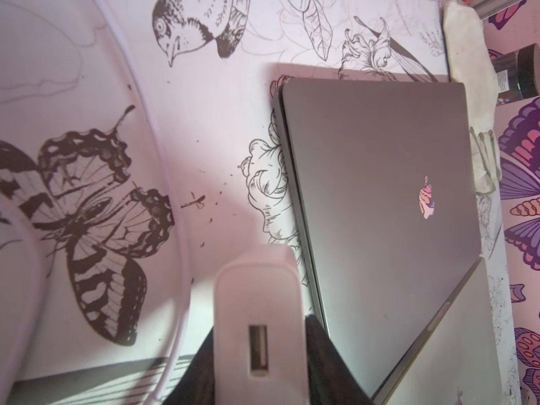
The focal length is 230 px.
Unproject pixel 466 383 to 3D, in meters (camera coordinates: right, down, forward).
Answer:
(0.234, 0.202, 0.273)

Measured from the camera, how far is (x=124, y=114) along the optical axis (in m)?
0.096

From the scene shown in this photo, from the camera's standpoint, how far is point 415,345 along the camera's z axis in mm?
217

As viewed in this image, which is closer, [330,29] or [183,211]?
[183,211]

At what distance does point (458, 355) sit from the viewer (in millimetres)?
262

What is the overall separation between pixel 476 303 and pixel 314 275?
0.300 m

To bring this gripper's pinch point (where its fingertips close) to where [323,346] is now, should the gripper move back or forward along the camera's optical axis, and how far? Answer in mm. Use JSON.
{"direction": "back", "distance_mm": 22}

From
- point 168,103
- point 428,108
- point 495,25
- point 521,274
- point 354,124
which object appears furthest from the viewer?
point 521,274

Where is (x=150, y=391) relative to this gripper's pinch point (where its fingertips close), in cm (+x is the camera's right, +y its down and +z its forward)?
(-5.2, 2.9, 0.4)

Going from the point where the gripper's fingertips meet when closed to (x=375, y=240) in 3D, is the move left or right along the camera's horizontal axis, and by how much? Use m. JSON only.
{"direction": "right", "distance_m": 0.081}

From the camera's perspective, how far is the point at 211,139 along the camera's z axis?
11.7 cm

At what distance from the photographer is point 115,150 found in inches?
3.70

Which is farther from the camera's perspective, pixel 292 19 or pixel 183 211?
pixel 292 19

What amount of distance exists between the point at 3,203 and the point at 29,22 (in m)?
0.061

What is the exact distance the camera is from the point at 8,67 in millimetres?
77

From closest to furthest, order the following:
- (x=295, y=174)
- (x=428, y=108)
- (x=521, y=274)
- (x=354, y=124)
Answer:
1. (x=295, y=174)
2. (x=354, y=124)
3. (x=428, y=108)
4. (x=521, y=274)

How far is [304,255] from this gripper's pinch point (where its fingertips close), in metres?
0.056

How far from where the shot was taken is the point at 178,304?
0.107m

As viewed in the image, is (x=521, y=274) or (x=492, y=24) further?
(x=521, y=274)

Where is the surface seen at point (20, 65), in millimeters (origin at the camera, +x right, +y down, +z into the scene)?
(-88, -45, 79)

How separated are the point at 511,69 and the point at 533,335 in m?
0.490

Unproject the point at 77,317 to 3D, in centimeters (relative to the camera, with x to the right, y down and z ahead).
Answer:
(-7.3, 4.1, 8.6)

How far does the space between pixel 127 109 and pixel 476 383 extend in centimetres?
45.9

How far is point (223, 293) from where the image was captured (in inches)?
2.53

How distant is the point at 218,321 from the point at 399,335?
7.59 inches

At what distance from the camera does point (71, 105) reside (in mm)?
86

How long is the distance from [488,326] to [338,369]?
1.363 feet
